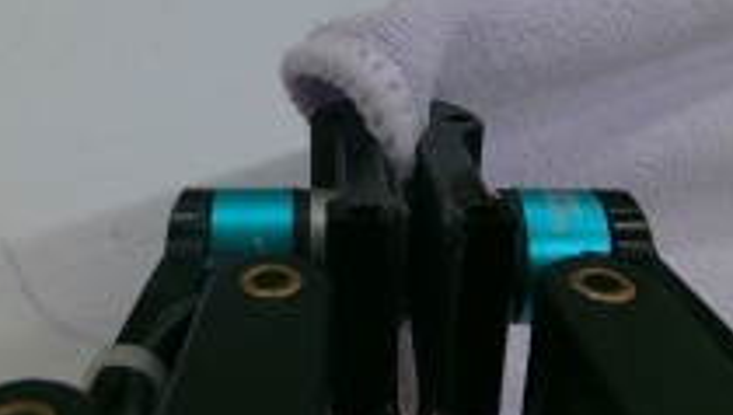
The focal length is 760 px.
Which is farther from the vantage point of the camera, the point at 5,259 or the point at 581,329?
the point at 5,259

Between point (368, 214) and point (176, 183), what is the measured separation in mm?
109

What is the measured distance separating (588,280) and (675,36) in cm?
11.1

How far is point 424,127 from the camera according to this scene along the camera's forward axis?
0.320 feet

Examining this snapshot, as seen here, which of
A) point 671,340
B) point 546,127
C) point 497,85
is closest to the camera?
point 671,340

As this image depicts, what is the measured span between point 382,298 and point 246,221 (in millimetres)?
17

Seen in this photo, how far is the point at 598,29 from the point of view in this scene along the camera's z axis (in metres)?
0.15

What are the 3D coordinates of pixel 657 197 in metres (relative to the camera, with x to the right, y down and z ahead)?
(0.071, -0.003, 0.190)

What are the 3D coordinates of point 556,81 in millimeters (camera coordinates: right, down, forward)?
(39, -26, 155)

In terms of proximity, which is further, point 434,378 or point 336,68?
point 336,68

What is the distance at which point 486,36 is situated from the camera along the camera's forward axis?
5.51 inches

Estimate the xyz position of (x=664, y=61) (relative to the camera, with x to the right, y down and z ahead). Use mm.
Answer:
(66, -33, 169)

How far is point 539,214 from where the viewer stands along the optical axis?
8.5 cm

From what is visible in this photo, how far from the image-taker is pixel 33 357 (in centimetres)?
15.0

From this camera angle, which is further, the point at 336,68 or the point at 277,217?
the point at 336,68

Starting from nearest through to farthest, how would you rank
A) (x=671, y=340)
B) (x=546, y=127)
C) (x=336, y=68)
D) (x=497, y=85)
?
(x=671, y=340) → (x=336, y=68) → (x=497, y=85) → (x=546, y=127)

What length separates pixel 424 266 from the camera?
3.42 inches

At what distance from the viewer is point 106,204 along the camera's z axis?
172mm

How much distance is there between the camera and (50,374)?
0.489 ft

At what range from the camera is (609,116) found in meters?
0.17

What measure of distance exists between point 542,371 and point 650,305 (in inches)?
0.47

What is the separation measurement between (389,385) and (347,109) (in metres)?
0.04
